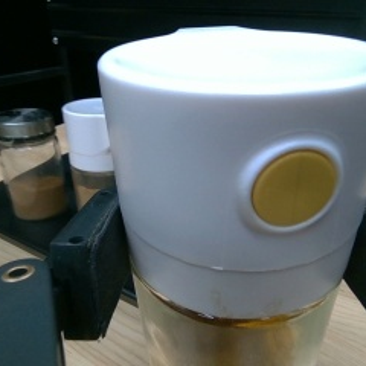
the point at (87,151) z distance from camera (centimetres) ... 24.9
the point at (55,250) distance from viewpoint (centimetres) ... 6.6
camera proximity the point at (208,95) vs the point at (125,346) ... point at (208,95)
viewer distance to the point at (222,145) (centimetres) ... 4.8
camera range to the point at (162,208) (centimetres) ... 5.8
